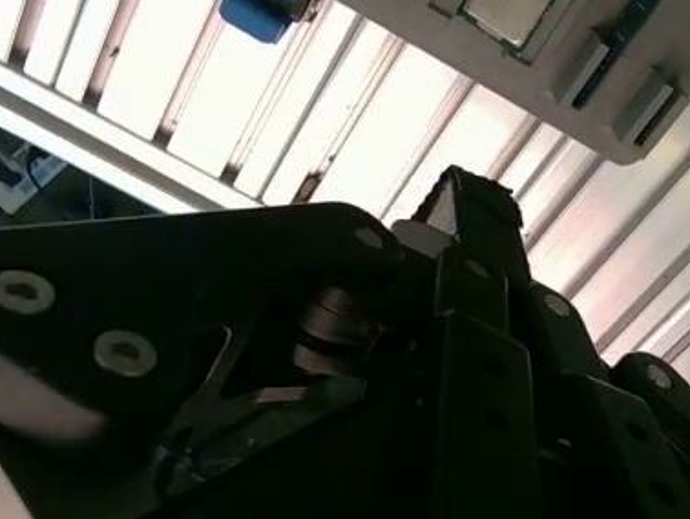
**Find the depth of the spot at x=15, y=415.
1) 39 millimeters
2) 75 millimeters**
2)

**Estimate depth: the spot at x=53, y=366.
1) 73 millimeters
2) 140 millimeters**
1)

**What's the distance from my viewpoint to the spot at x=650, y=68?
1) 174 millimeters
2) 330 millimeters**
2)

